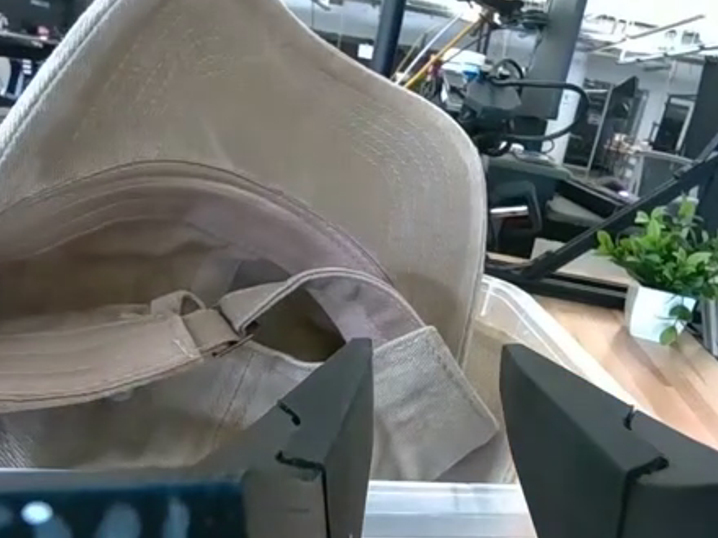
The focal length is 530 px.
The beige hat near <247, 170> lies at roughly 190 mm from the camera.
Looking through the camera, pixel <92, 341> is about 176 mm away.
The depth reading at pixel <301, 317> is 209 mm.
